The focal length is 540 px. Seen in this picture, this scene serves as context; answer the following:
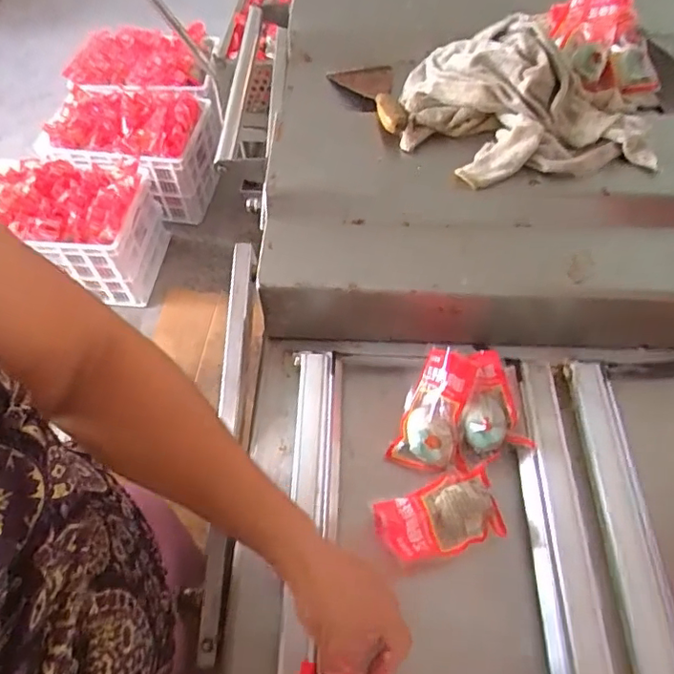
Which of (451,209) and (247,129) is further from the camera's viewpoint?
(247,129)

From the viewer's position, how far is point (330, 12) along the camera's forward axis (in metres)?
1.03

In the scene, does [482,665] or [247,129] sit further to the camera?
[247,129]

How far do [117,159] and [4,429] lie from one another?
148.7cm

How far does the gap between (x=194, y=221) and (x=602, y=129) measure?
1349 mm

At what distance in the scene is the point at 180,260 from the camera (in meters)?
1.66

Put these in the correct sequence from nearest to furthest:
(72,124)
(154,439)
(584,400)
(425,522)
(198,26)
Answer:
(154,439), (425,522), (584,400), (72,124), (198,26)

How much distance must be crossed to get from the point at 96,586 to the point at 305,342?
35.3cm

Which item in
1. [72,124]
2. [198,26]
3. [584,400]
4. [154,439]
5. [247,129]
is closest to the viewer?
[154,439]

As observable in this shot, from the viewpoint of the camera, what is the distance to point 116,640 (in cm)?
33.3

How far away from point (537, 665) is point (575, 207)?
468mm

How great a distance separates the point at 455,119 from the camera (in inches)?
24.49

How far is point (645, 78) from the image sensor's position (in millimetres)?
711

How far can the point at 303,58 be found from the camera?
0.77 meters

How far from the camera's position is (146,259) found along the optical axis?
1588 millimetres

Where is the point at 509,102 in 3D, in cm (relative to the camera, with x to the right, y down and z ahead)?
(19.6, -26.7, 61.8)

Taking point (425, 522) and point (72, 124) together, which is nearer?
point (425, 522)

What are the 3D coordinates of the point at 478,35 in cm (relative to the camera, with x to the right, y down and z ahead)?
(17.5, -37.3, 67.2)

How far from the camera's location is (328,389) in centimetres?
58.1

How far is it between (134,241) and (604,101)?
1242mm

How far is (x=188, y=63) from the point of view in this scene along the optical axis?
1.62 m

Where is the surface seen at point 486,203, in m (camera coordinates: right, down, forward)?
(0.165, -0.147, 0.597)

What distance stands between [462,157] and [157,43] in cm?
145.3
